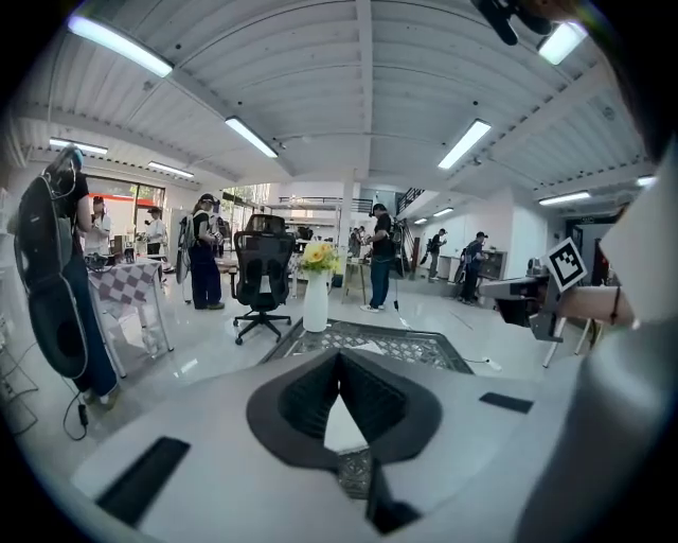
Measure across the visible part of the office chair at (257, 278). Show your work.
Physical size: about 44.6 cm
Edges: (239, 279), (288, 278)
Apparent size = sqrt((288 - 239)^2 + (279 - 278)^2) = 49 px
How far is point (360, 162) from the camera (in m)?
3.123
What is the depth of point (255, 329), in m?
1.627
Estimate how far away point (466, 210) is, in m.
4.000
